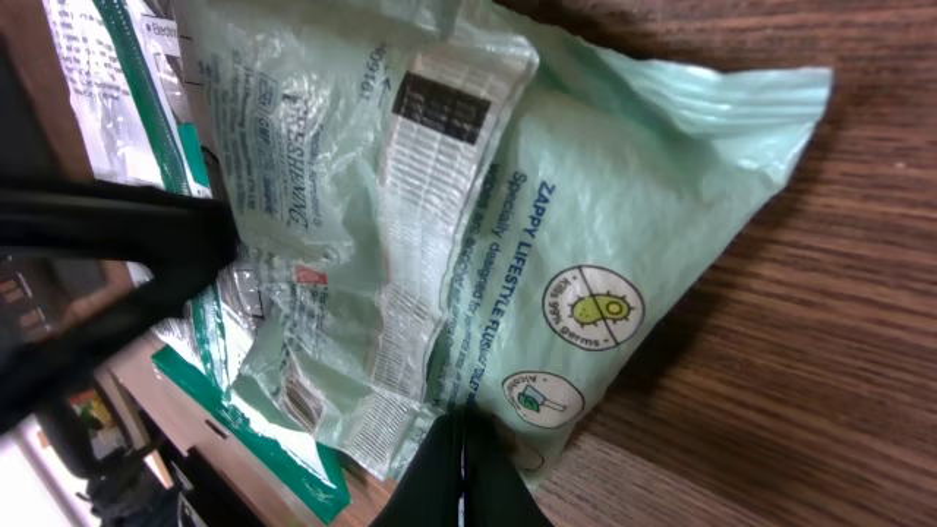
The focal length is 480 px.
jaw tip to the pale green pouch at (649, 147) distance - 3 in
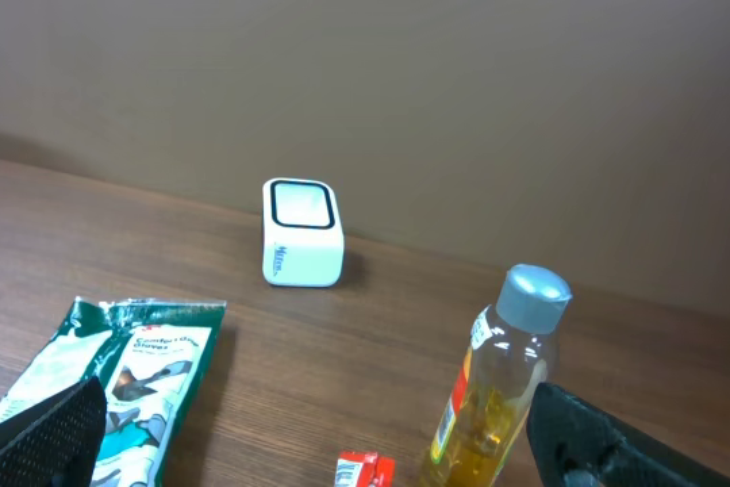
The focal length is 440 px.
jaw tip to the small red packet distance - 7 in
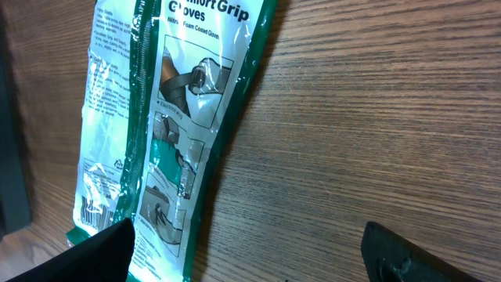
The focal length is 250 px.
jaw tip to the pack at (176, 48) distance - 4 in
